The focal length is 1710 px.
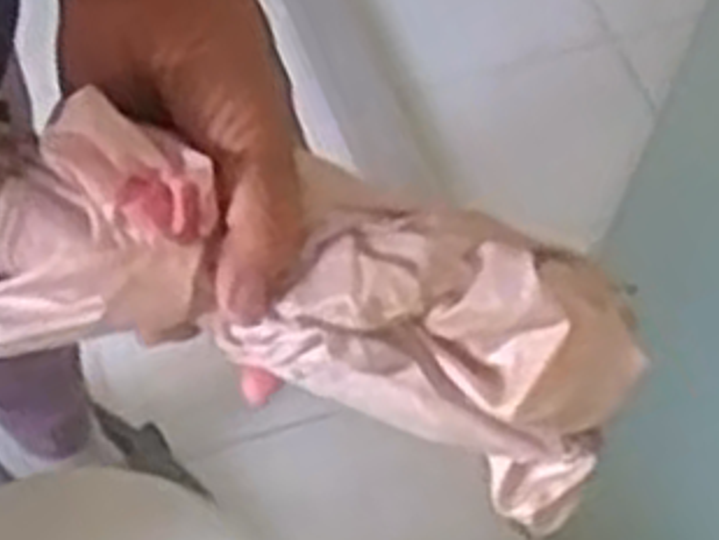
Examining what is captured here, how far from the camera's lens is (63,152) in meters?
0.531

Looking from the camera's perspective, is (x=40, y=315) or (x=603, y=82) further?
(x=603, y=82)

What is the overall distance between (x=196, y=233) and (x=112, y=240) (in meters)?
0.028

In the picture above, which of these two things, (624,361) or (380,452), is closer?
(624,361)

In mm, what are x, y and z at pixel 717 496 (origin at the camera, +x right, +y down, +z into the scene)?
(226, 144, 1117)

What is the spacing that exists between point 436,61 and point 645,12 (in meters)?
0.246

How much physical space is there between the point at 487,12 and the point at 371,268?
1.421m

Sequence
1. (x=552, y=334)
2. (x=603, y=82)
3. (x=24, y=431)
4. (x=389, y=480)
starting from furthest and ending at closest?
(x=603, y=82)
(x=389, y=480)
(x=24, y=431)
(x=552, y=334)

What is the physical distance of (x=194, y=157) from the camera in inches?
20.93

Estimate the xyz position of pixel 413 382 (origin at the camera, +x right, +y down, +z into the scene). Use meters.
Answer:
(0.016, 0.035, 0.540)

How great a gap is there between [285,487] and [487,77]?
0.625m

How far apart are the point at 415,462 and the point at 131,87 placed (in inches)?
37.03

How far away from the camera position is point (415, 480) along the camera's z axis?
1449 millimetres

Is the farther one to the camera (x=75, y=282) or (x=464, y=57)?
(x=464, y=57)

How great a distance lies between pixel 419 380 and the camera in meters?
0.539

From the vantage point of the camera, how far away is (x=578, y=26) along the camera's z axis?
182.7 cm

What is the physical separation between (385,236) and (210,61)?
7.8 centimetres

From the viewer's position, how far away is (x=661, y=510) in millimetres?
1184

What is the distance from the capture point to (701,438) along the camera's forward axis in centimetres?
111.6

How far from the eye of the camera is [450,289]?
52.6 cm

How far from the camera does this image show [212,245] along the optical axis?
0.531 meters

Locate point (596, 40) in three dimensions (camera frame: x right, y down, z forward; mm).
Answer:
(246, -239, 1814)

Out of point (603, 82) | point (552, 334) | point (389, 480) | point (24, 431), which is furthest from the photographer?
point (603, 82)
